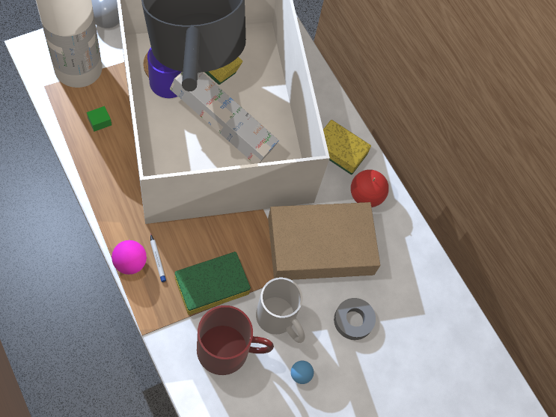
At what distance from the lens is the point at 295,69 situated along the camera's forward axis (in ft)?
4.670

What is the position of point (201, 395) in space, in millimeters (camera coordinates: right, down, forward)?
(-121, 298, 1270)

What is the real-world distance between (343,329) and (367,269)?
0.111 metres

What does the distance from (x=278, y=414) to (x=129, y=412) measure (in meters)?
0.850

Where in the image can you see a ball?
[105,10]

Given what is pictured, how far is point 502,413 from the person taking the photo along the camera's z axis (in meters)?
1.309

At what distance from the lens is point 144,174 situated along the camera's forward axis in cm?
141.3

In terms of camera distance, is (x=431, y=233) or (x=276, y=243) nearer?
(x=276, y=243)

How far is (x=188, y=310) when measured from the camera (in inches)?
51.14

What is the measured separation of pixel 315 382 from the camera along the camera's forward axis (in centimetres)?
129.8

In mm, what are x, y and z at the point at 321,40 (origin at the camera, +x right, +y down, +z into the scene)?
(111, -429, 2050)

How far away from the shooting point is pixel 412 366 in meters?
1.326

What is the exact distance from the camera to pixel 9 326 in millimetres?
2068

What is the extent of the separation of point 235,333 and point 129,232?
254mm

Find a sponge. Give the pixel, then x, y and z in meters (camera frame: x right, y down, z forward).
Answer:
(345, 147), at (0.122, -0.111, 1.449)

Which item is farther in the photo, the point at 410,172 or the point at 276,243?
the point at 410,172

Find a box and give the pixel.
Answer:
(227,117)

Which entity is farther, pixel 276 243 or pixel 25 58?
pixel 25 58

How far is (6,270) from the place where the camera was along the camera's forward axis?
2128 mm

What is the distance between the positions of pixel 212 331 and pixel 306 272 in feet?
0.603
